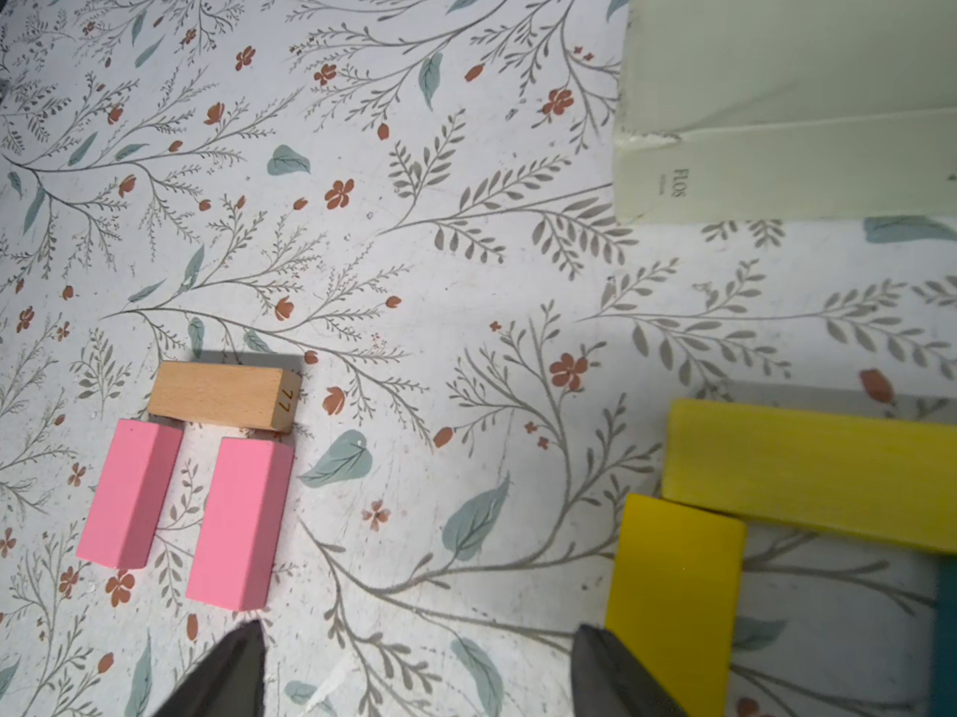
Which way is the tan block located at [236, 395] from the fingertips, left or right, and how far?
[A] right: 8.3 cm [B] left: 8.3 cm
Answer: [B] left: 8.3 cm
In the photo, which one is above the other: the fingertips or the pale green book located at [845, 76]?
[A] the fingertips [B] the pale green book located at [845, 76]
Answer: [B] the pale green book located at [845, 76]
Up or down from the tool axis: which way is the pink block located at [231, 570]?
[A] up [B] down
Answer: [B] down
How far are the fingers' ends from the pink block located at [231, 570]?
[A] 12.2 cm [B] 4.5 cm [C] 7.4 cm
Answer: [A] 12.2 cm
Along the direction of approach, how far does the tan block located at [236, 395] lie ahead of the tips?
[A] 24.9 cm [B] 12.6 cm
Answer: [B] 12.6 cm
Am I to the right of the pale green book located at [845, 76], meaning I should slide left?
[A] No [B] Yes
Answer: [A] No
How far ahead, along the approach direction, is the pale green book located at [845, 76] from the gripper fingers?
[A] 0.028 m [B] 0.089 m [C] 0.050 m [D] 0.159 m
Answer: [B] 0.089 m
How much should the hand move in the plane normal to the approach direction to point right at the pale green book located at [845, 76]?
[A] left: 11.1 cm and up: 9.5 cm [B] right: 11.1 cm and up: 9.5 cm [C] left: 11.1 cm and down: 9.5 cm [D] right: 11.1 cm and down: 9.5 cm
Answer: [B] right: 11.1 cm and up: 9.5 cm
